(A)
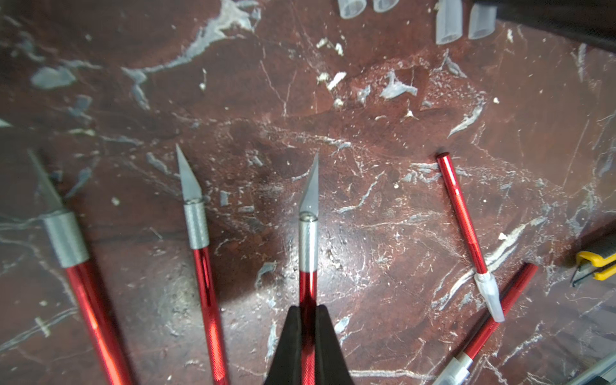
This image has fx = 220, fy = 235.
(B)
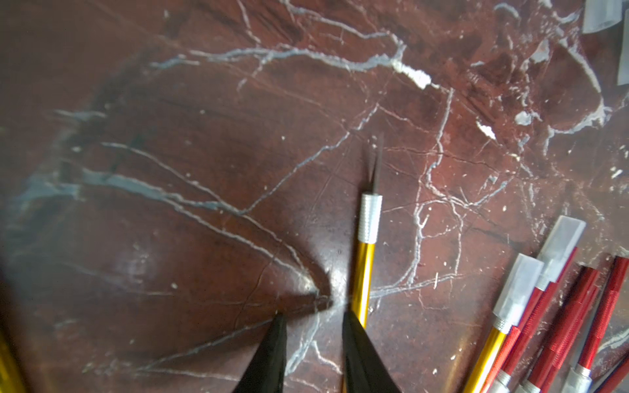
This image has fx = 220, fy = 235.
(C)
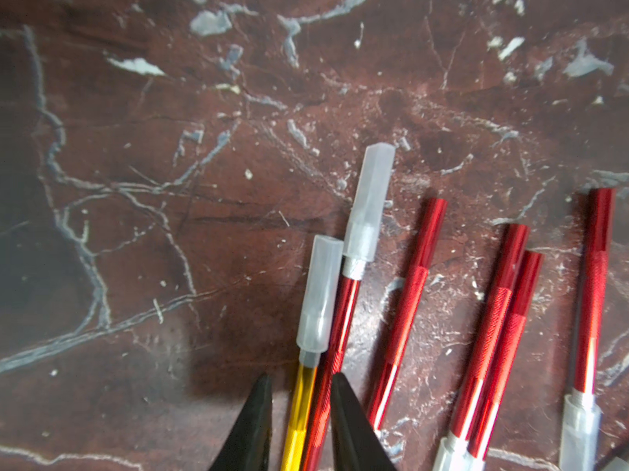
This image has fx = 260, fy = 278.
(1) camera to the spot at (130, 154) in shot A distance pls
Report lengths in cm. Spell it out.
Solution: nine centimetres
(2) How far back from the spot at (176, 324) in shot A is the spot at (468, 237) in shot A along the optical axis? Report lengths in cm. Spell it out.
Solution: five centimetres
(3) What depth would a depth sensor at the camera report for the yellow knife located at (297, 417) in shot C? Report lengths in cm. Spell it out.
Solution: eleven centimetres
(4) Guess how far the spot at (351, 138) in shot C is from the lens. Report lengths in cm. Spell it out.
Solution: ten centimetres
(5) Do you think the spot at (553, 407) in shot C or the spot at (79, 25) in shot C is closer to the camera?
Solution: the spot at (79, 25) in shot C
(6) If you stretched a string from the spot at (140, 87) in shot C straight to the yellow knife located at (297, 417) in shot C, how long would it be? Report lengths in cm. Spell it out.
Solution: thirteen centimetres
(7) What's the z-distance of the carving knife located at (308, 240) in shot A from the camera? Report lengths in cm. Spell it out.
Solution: nine centimetres
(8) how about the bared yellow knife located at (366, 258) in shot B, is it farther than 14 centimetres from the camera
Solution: no
